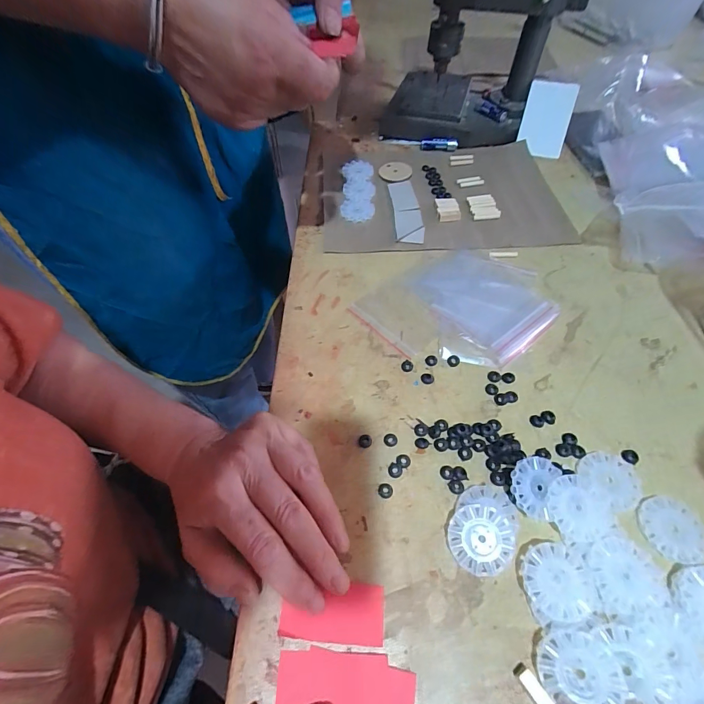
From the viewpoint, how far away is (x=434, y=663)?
205mm

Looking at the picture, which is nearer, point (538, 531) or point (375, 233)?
point (538, 531)

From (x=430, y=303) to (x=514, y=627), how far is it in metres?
0.25

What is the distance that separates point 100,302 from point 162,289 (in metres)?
0.06

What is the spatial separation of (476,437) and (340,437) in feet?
0.34

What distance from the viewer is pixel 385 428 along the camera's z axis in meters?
0.28

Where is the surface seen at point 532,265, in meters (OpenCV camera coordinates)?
(0.189, -0.090, 0.389)

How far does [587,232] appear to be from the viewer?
422mm

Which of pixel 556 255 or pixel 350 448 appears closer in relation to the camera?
pixel 350 448

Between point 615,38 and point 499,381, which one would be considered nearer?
point 499,381

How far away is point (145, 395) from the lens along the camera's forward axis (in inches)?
12.10

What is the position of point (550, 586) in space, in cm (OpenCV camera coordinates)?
(11.6, 13.7, 21.8)

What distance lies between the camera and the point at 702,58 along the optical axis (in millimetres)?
754

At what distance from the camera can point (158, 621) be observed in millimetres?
304

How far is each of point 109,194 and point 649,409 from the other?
0.50 meters

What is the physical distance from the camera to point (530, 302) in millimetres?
349

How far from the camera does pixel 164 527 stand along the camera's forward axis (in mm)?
371

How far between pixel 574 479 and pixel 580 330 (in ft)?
0.49

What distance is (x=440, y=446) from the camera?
275 mm

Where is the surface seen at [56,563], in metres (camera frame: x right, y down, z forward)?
(-0.172, 0.123, 0.217)

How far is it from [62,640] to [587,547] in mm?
320

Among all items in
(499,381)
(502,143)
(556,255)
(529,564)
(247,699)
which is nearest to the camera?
(247,699)

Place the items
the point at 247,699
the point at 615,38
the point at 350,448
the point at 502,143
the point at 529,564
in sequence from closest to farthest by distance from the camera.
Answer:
the point at 247,699 → the point at 529,564 → the point at 350,448 → the point at 502,143 → the point at 615,38
